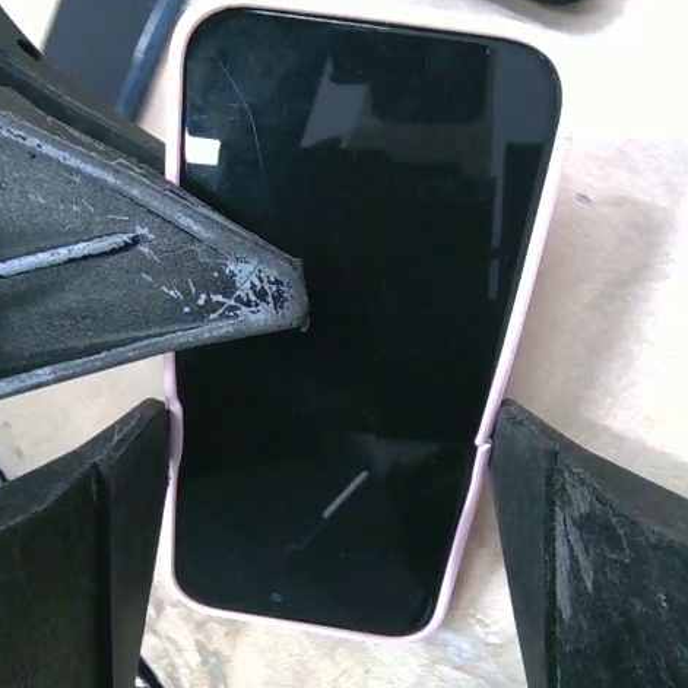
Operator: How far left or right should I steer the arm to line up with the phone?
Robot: Right 0.007m
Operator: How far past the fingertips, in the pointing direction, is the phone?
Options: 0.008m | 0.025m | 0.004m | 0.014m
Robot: 0.025m
